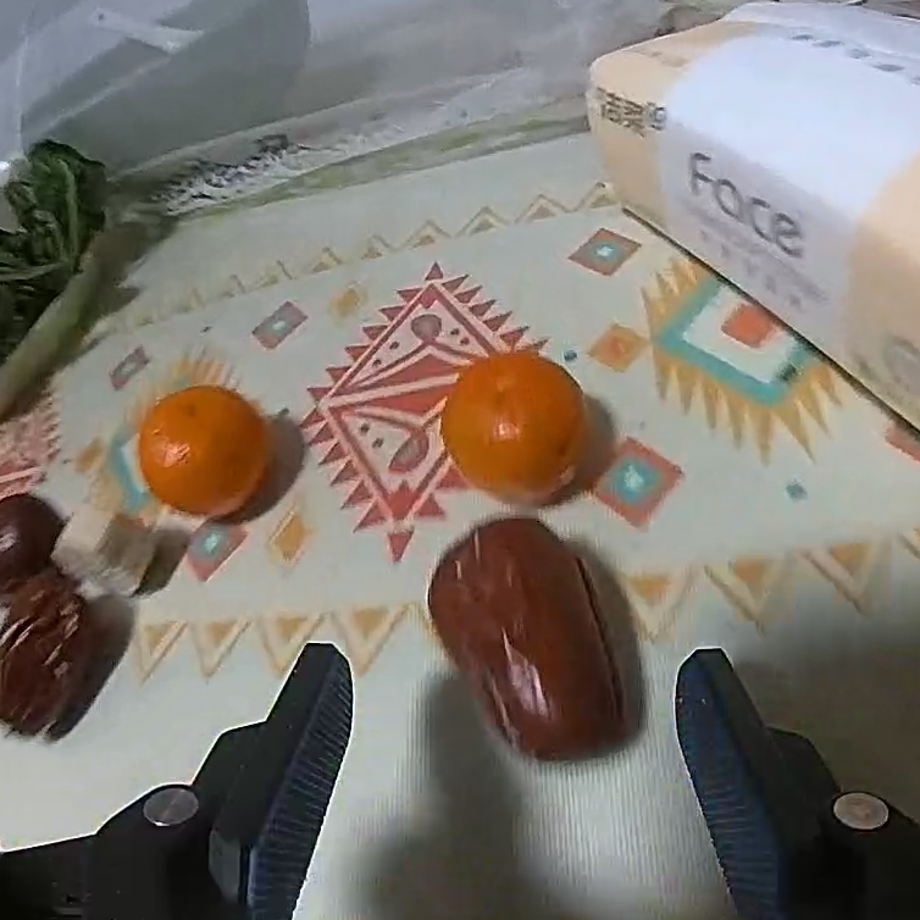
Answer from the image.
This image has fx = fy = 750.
(1) Could you tell me the width of the red date?
Solution: roughly 1.1 inches
(2) Please estimate how far the red date at (x=532, y=646) lies from the soft paper-wrapped tissue pack at (x=875, y=211).
Solution: roughly 4.1 inches
(3) How far away does the soft paper-wrapped tissue pack sit from the point where this was shot?
Solution: roughly 5.0 inches
(4) From end to end, how long is the red date?
Solution: roughly 1.7 inches
